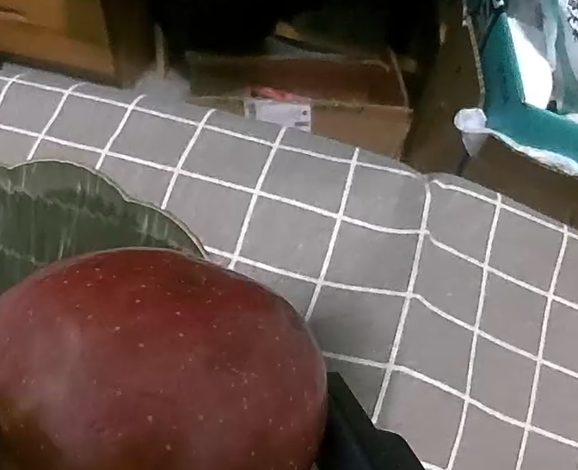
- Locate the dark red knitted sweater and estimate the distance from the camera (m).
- I can't see the dark red knitted sweater here.
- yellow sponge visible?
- No
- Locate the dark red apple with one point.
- 148,416
